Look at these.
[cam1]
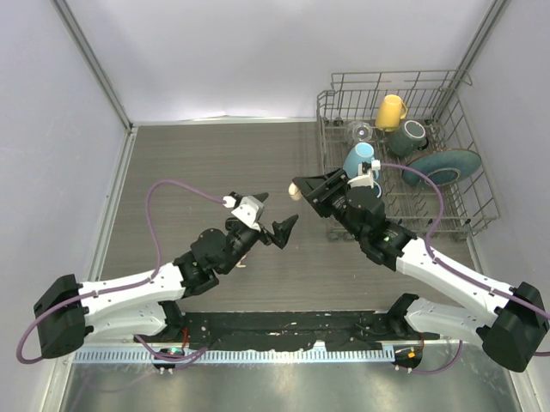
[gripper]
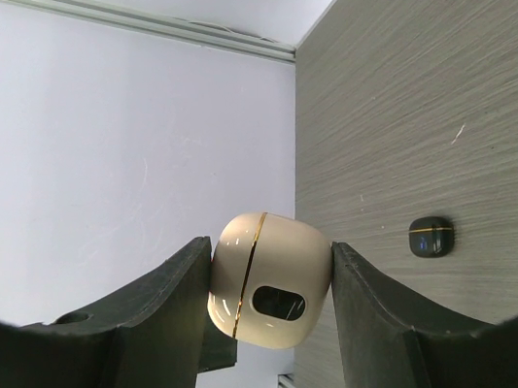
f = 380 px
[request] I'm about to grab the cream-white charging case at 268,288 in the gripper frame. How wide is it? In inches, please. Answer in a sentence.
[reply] The cream-white charging case at 268,288 in the gripper frame is roughly 1.6 inches across.
